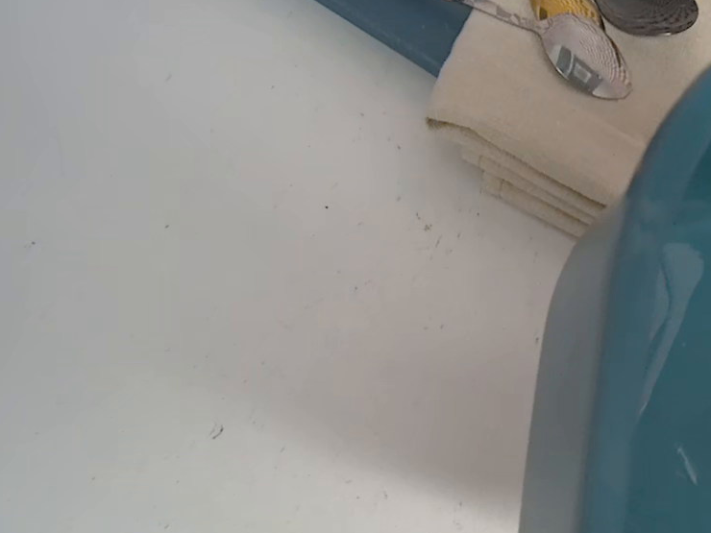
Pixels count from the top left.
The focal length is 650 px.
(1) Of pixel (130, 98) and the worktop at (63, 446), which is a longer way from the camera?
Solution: Pixel (130, 98) is further.
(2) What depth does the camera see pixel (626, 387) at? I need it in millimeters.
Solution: Somewhere near 83 millimeters.
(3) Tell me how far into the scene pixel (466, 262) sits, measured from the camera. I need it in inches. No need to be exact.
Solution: Roughly 13 inches from the viewpoint.
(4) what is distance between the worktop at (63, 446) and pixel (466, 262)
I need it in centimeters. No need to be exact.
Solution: Straight line: 18 centimeters.
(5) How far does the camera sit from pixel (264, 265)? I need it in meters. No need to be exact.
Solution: The depth is 0.31 meters.
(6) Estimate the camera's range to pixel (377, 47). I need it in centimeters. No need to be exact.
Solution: About 37 centimeters.
